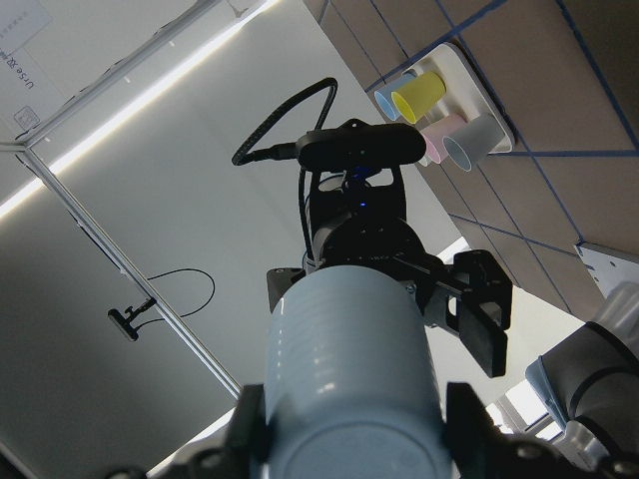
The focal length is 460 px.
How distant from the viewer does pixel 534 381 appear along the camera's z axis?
2.387 feet

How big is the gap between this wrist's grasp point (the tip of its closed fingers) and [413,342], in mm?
30

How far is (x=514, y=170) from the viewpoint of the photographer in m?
0.873

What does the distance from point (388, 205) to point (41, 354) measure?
119.34 inches

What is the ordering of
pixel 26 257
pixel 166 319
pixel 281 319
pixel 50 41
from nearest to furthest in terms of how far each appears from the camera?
pixel 281 319 → pixel 166 319 → pixel 50 41 → pixel 26 257

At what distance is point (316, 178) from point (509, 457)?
10.18 inches

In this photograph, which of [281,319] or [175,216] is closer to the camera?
[281,319]

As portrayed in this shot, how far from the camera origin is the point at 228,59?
2512 millimetres

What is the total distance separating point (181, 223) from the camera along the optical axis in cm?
267.3

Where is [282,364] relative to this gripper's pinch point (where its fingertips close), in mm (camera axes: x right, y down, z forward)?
(-25, -14, 0)

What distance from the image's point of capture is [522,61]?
2.067 feet

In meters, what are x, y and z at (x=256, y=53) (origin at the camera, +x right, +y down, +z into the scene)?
(-0.355, -1.011, 2.519)

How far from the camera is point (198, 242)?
2704 mm

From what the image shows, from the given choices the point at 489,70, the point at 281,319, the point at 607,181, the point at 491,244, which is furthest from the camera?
the point at 491,244

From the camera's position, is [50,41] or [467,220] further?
[50,41]

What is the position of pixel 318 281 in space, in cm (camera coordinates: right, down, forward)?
(-0.1, 1.7, 19.2)

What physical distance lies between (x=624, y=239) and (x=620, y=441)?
29.7 cm

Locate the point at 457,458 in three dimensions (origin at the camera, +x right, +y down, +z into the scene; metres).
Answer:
(0.041, 0.066, 0.139)

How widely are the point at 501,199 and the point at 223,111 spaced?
6.272 feet

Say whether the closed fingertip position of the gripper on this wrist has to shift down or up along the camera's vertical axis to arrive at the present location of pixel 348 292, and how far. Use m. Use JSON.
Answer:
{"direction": "up", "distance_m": 0.037}

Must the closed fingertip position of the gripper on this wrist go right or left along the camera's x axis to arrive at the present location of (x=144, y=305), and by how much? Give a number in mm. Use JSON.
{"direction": "left", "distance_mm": 576}

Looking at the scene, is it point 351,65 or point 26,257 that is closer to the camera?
point 351,65

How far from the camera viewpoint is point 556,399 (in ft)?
2.259

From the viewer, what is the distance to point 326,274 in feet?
0.636

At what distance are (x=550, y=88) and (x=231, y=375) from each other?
1324 mm

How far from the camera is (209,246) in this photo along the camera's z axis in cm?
271.5

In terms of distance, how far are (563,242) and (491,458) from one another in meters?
0.891
